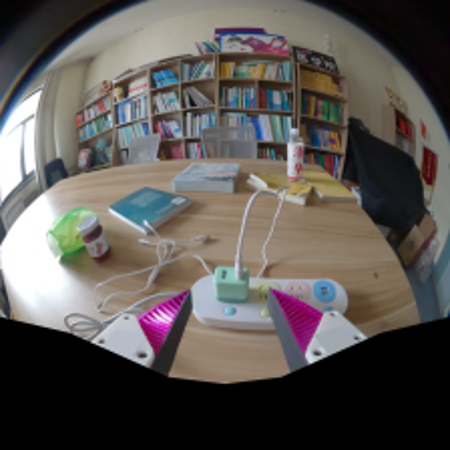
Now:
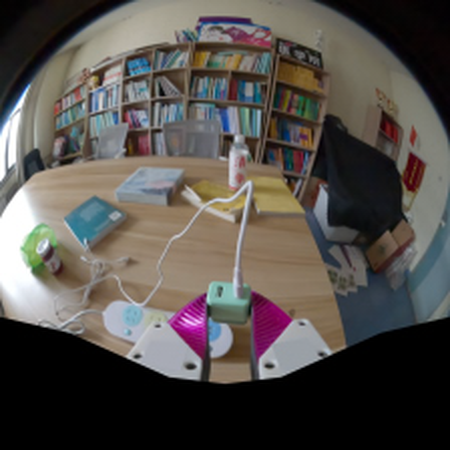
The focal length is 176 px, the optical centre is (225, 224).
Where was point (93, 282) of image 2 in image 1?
[161, 263]
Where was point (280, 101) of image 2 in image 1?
[306, 107]
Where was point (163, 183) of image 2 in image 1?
[225, 173]
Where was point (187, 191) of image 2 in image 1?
[252, 180]
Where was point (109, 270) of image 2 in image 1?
[181, 250]
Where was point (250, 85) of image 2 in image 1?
[276, 93]
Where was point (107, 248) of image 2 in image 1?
[174, 230]
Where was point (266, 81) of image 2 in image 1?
[291, 88]
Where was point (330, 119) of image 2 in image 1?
[353, 122]
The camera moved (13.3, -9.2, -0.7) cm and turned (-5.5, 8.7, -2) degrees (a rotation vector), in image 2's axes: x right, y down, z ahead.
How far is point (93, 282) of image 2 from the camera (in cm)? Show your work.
Same point in image 1: (161, 263)
Lens distortion: too large to triangulate
Estimated depth ~ 29.3 cm
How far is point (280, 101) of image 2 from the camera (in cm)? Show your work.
Same point in image 1: (306, 107)
Lens distortion: too large to triangulate
Estimated depth ~ 142.5 cm
